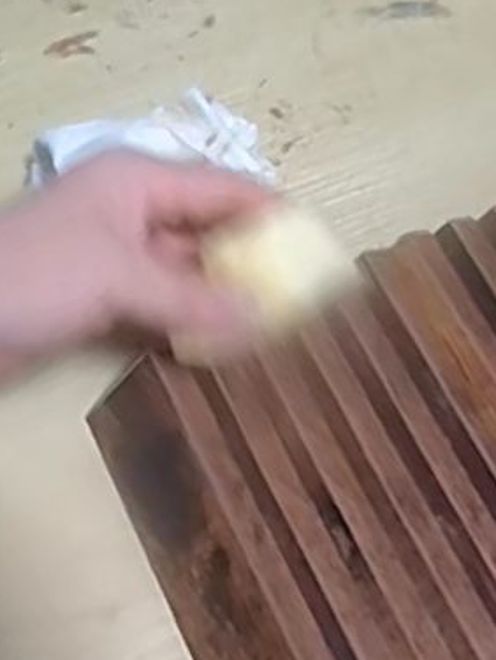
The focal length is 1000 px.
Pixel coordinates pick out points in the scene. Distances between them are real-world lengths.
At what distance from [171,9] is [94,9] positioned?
4.1cm

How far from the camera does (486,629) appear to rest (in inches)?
14.61

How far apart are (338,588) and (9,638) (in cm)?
14.5

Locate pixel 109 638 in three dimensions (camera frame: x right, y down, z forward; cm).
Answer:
(-5.8, 12.9, 42.6)

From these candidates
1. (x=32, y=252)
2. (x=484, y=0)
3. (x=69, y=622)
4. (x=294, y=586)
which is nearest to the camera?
(x=32, y=252)

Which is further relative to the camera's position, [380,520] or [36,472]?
[36,472]

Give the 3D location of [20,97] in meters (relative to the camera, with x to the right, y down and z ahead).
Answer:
(-0.118, -0.121, 0.512)

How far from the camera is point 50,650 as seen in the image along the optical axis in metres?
0.425

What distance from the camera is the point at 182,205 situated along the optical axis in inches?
13.73

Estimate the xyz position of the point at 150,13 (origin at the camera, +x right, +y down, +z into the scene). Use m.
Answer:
(-0.052, -0.169, 0.524)

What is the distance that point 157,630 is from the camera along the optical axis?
16.80 inches

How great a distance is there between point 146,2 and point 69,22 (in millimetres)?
43

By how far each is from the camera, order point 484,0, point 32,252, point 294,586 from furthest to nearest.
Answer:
point 484,0
point 294,586
point 32,252

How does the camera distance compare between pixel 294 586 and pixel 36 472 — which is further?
pixel 36 472

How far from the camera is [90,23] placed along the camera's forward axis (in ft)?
1.711

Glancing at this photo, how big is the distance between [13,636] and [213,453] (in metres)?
0.122

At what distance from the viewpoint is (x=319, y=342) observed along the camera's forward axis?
400mm

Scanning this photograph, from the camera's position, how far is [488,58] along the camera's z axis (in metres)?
0.503

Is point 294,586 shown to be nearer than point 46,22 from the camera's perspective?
Yes

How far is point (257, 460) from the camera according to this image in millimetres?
394

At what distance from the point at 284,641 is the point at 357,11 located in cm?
31.7

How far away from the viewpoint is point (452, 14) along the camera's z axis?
510 millimetres

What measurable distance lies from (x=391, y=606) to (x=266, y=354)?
0.106 meters
